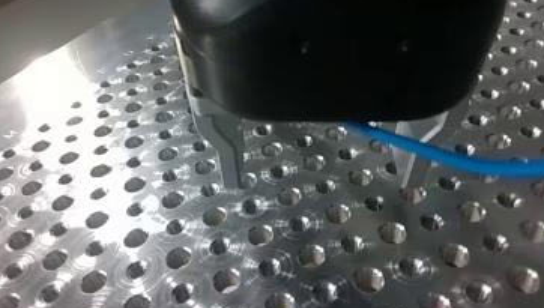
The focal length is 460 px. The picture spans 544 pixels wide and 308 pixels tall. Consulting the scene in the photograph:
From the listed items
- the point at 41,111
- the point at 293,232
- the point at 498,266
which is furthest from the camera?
the point at 41,111

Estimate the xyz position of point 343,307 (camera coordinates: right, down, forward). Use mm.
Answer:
(21, 45, 134)

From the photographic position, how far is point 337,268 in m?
0.145

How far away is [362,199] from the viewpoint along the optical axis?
0.539 ft

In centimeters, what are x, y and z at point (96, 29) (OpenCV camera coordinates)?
(-11.3, -8.1, 30.2)

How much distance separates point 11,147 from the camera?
21.7 cm

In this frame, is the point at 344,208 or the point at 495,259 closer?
the point at 495,259

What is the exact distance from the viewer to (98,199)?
0.602ft

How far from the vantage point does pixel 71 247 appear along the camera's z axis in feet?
0.546

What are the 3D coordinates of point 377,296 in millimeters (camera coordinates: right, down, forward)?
(32, 43, 135)

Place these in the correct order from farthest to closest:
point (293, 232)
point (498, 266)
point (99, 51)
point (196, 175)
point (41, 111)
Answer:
point (99, 51)
point (41, 111)
point (196, 175)
point (293, 232)
point (498, 266)

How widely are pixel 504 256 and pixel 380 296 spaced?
1.62 inches

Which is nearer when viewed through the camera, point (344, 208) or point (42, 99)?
point (344, 208)

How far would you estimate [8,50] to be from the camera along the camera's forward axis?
1.855 meters

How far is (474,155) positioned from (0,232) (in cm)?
18.2

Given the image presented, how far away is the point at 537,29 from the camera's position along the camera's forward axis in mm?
236

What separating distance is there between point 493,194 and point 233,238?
3.63 inches

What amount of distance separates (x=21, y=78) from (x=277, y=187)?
17.8 centimetres

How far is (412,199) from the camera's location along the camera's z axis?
0.532 feet

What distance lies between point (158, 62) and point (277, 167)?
11.9 cm

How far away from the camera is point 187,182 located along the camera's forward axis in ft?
0.602

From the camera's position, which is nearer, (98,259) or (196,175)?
(98,259)

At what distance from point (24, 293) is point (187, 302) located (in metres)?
0.057
